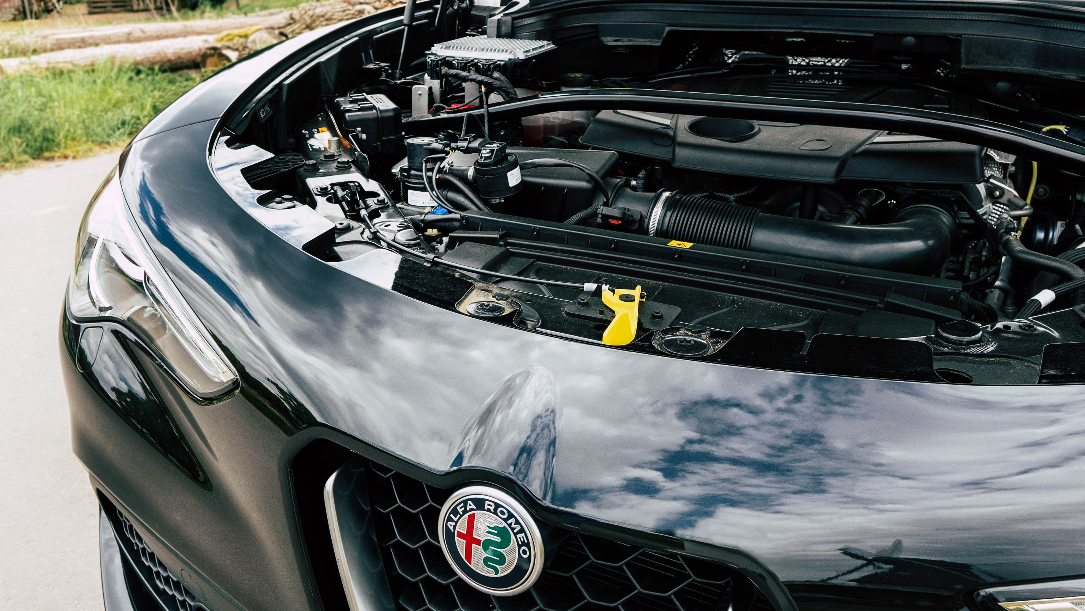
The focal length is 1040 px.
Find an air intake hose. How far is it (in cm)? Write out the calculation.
Location: (803, 236)
Edge pixels: (614, 203), (949, 245)
Size in pixels = sqrt((949 - 614)^2 + (245 - 203)^2) = 338 px
Actual size: about 50.7 cm
Distance from the camera = focal length * actual size / size in pixels = 1040 * 50.7 / 338 = 156.0 cm
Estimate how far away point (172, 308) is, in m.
1.309
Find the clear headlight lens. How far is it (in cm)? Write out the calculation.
Location: (140, 295)
Edge pixels: (84, 217), (216, 395)
Size in pixels = sqrt((216 - 84)^2 + (395 - 217)^2) = 222 px
Actual size: about 28.9 cm
Distance from the camera = focal length * actual size / size in pixels = 1040 * 28.9 / 222 = 135.4 cm
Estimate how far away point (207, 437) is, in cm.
123.7
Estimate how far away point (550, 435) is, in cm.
110.8
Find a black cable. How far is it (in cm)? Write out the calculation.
Location: (466, 267)
Edge pixels: (361, 221), (587, 289)
Size in pixels = sqrt((587 - 361)^2 + (289 - 221)^2) = 236 px
Actual size: about 31.7 cm
Distance from the camera = focal length * actual size / size in pixels = 1040 * 31.7 / 236 = 139.7 cm
